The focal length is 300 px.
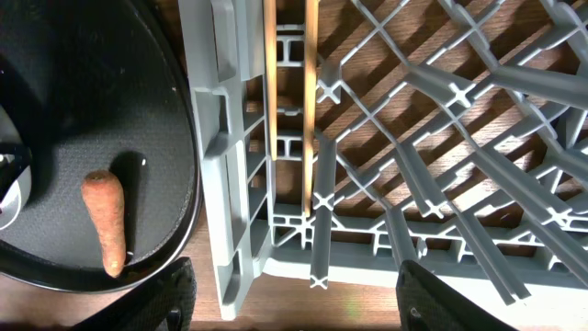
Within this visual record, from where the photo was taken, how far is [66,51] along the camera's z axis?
0.23 m

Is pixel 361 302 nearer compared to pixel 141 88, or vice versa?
pixel 141 88

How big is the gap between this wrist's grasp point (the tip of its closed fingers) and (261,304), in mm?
253

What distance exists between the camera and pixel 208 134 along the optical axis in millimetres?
140

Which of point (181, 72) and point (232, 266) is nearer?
point (232, 266)

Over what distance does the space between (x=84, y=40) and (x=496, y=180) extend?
0.30 metres

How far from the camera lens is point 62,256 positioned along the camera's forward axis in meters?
0.33

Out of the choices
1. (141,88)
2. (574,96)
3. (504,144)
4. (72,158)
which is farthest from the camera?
(72,158)

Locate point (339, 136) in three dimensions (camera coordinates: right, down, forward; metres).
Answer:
(0.034, -0.020, 0.214)

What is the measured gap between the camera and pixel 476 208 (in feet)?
0.74

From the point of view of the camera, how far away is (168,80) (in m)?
0.23

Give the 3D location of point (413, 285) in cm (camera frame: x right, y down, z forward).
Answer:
(3.3, 3.3, 8.0)

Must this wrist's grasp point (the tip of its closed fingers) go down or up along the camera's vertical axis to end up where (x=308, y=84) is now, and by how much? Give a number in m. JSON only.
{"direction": "up", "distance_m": 0.088}

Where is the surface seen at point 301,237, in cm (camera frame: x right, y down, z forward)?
(0.9, 6.2, 25.6)

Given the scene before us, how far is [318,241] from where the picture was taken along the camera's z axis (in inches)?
7.81

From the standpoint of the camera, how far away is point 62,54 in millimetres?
235

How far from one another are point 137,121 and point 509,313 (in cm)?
37.8

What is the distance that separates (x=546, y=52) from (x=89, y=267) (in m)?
0.45

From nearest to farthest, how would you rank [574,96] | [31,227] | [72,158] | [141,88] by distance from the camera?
[574,96]
[141,88]
[72,158]
[31,227]

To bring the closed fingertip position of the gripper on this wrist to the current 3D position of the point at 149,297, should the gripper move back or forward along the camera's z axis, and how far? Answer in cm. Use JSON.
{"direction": "back", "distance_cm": 2.7}

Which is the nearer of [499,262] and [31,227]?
[499,262]

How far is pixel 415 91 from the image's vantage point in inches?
8.26

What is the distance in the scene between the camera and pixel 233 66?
15.5 centimetres

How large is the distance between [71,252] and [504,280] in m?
0.40

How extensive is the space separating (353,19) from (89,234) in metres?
0.32

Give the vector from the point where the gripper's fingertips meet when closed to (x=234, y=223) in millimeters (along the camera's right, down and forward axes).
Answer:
(-35, 1, 88)

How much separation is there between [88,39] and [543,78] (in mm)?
295
